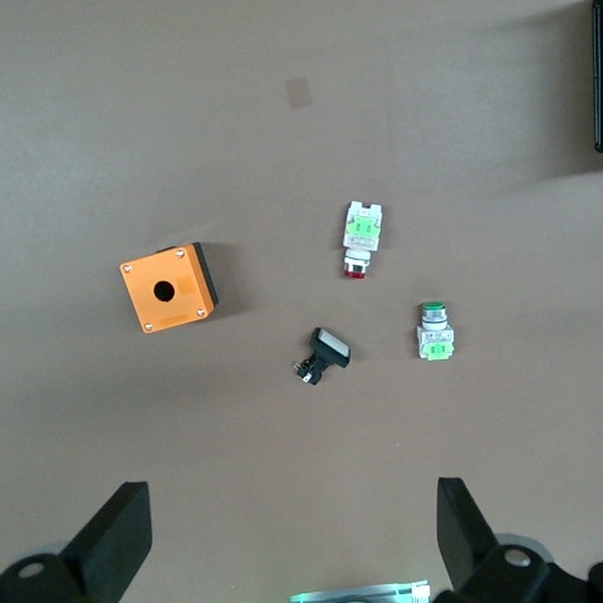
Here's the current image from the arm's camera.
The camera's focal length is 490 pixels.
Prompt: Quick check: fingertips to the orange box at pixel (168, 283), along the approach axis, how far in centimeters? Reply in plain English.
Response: Approx. 34.7 cm.

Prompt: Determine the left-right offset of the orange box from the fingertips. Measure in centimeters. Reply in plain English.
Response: Around 15.6 cm to the left.

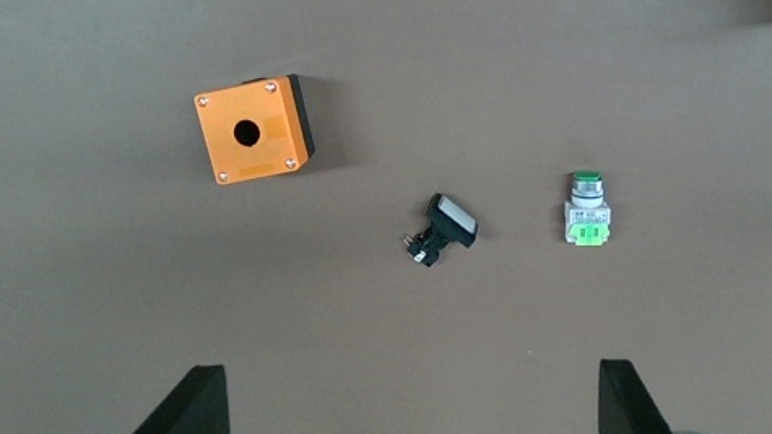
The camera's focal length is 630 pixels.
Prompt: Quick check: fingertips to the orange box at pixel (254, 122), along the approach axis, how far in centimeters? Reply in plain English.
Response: Approx. 35.3 cm.

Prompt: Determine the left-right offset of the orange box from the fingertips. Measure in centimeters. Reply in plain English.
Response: Around 15.5 cm to the left.

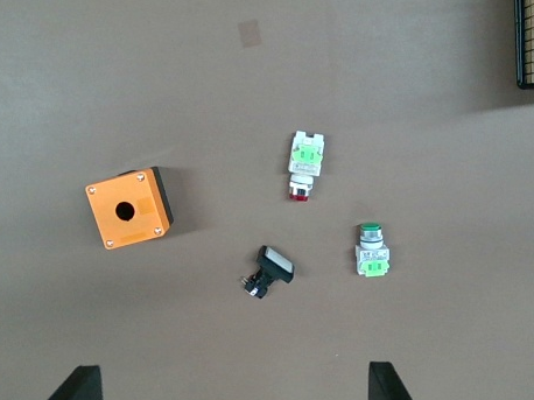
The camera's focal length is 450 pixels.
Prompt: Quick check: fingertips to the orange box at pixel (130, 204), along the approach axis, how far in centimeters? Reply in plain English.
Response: Approx. 35.4 cm.

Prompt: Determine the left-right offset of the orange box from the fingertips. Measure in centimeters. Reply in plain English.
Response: Around 14.6 cm to the left.

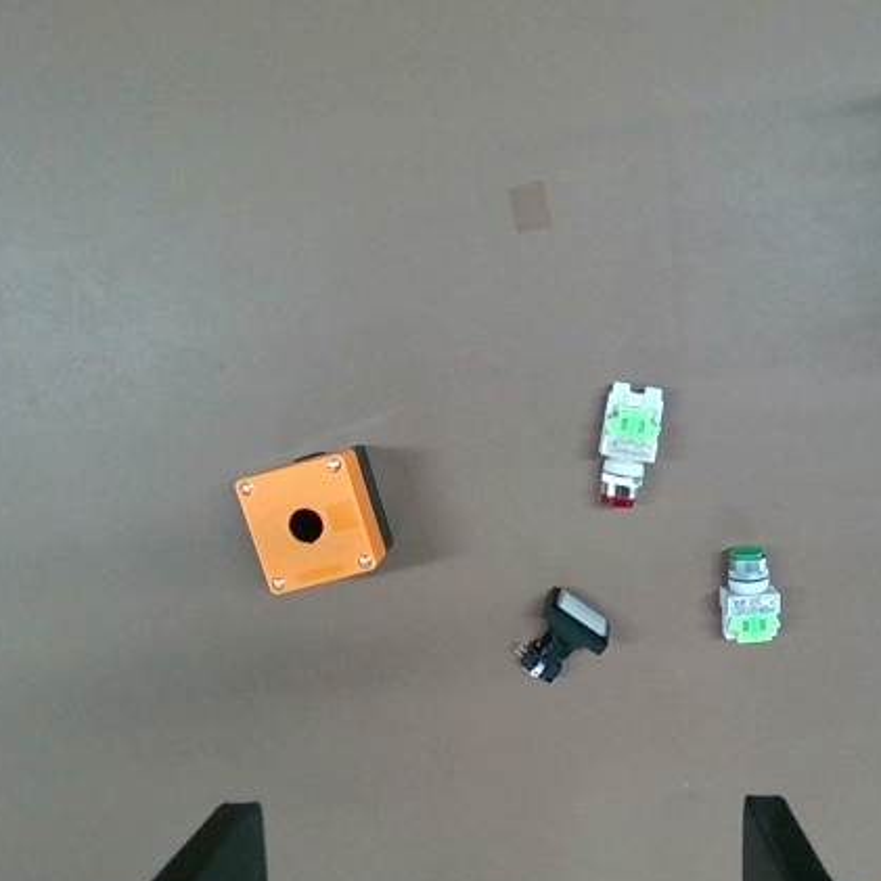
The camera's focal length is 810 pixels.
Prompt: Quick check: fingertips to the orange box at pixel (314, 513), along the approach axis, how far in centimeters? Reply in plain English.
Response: Approx. 35.3 cm.

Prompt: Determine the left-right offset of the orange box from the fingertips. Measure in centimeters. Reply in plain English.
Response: Around 14.6 cm to the left.

